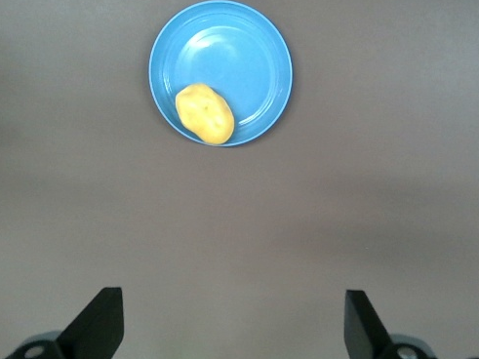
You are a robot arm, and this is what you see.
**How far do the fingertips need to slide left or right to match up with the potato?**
left by 6.3 cm

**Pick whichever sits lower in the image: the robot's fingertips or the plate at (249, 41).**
the robot's fingertips

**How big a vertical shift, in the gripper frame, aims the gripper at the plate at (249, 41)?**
up by 18.3 cm

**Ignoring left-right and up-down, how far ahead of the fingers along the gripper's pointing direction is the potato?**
35.5 cm

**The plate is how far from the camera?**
53.0 cm

